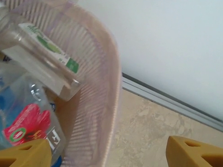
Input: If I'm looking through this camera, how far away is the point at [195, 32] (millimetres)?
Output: 478
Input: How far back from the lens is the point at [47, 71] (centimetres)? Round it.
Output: 23
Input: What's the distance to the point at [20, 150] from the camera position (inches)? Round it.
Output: 3
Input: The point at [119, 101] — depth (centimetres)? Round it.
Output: 20
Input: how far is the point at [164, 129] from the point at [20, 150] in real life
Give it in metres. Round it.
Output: 0.61
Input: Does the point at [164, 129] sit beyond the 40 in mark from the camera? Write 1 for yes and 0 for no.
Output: 0
